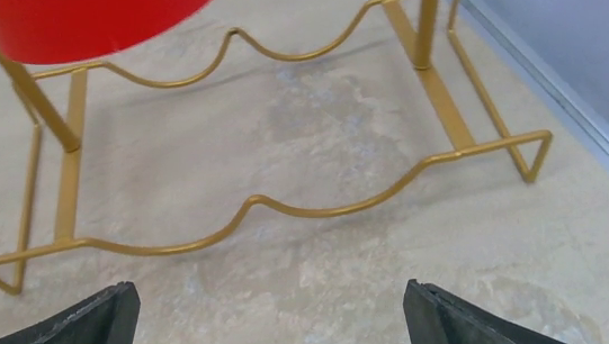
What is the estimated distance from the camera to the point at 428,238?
296mm

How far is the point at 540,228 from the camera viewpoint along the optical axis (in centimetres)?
29.4

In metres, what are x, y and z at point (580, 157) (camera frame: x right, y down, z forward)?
(0.175, -0.009, 0.321)

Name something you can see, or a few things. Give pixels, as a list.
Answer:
- wire rack (288,208)

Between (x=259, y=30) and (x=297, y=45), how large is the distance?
0.040 m

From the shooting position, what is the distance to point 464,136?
11.02 inches

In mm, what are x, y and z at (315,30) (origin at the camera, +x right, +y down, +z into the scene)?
(8, -118, 417)

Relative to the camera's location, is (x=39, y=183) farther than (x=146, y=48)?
No

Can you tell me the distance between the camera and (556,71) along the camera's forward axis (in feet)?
1.328

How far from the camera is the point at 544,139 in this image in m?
0.279

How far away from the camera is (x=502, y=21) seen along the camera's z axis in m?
0.428

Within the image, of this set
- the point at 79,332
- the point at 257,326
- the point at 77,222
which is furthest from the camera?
the point at 77,222

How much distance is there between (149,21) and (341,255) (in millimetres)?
195

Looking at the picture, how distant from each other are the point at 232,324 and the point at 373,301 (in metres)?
0.081

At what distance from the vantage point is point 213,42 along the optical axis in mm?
423

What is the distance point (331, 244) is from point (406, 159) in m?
0.081

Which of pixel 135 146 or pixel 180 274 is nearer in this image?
pixel 180 274

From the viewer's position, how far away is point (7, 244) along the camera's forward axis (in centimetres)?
32.1
